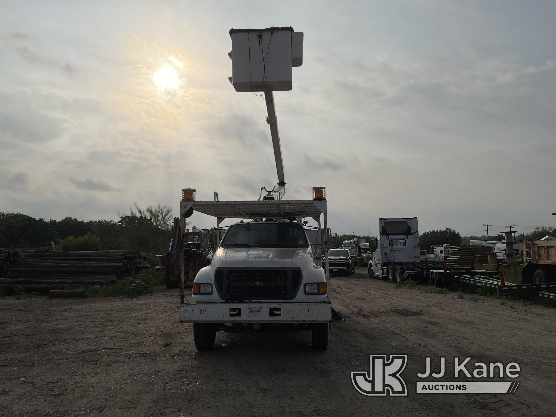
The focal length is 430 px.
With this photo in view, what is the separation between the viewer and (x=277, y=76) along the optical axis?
9984 mm

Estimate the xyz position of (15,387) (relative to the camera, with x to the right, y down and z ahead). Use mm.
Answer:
(-3174, 2162, 5227)

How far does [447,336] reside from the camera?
8.02 m

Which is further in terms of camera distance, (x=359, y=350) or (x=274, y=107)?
(x=274, y=107)

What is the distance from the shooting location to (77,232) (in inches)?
2987

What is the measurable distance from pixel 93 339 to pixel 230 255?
3.20 metres

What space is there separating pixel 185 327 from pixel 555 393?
6.64 meters

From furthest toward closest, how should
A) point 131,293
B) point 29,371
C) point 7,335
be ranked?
1. point 131,293
2. point 7,335
3. point 29,371

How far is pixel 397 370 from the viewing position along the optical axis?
5.86 m

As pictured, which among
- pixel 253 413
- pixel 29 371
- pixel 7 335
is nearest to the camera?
pixel 253 413

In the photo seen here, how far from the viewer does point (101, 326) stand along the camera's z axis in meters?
9.48

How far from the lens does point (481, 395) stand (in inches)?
189

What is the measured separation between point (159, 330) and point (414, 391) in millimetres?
5573

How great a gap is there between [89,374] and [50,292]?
11.6m

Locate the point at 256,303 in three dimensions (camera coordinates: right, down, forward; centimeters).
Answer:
(-31, 139, 630)

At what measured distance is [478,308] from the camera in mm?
11914

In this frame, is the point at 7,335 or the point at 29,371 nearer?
the point at 29,371

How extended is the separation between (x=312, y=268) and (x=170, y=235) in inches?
1225

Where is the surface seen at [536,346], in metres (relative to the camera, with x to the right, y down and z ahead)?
(4.28, 2.29, 7.16)

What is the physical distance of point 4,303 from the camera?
1415cm

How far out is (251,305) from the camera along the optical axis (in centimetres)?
628

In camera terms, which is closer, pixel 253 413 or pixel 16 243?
pixel 253 413

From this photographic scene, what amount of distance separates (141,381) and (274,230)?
3.59 metres
